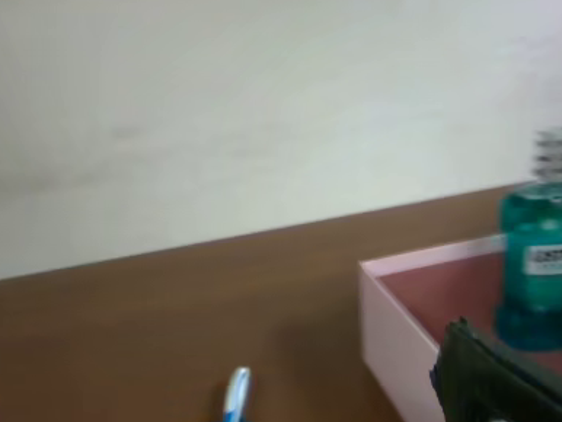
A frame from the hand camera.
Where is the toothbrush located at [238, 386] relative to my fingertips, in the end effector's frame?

Right 0.8 inches, then down 8.7 inches, then forward 7.1 inches

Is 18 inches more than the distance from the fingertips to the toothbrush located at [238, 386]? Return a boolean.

True

